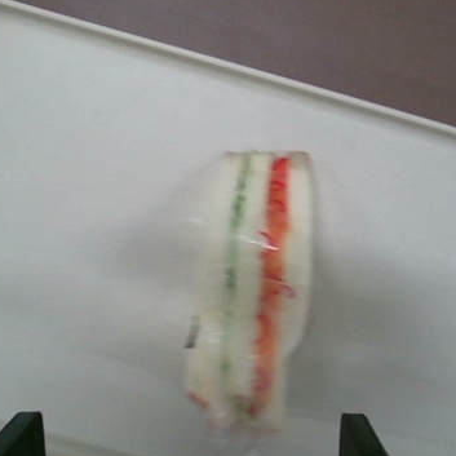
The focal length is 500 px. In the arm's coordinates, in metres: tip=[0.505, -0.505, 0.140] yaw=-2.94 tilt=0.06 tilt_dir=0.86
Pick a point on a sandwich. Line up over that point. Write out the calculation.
Sandwich: pixel (249, 292)
Spot straight below the gripper: (217, 324)
Error right in the picture: about 0.017 m
Error up in the picture: about 0.017 m
Picture right, in the arm's axes = (cos(yaw), sin(yaw)) = (cos(-2.94), sin(-2.94)) = (-0.980, -0.200)
Picture up, in the arm's axes = (-sin(yaw), cos(yaw)) = (0.200, -0.980)
Move = error right * picture right + error up * picture up = 0.017 * (-0.980, -0.200) + 0.017 * (0.200, -0.980) = (-0.013, -0.020) m
Target = tip + move = (0.505, -0.505) + (-0.013, -0.020) = (0.492, -0.525) m
Distance to move = sqrt((-0.013)^2 + (-0.020)^2) = 0.024 m
Lined up before the move (within 0.02 m)? 0.024 >= 0.02, so no
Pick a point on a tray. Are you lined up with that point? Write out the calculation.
Tray: pixel (38, 202)
Spot straight below the gripper: (217, 324)
Error right in the picture: about -0.106 m
Error up in the picture: about 0.059 m
Picture right, in the arm's axes = (cos(yaw), sin(yaw)) = (cos(-2.94), sin(-2.94)) = (-0.980, -0.200)
Picture up, in the arm's axes = (-sin(yaw), cos(yaw)) = (0.200, -0.980)
Move = error right * picture right + error up * picture up = -0.106 * (-0.980, -0.200) + 0.059 * (0.200, -0.980) = (0.116, -0.037) m
Target = tip + move = (0.505, -0.505) + (0.116, -0.037) = (0.621, -0.542) m
Distance to move = sqrt(0.116^2 + (-0.037)^2) = 0.122 m
Lined up (within 0.02 m)? 0.122 >= 0.02, so no
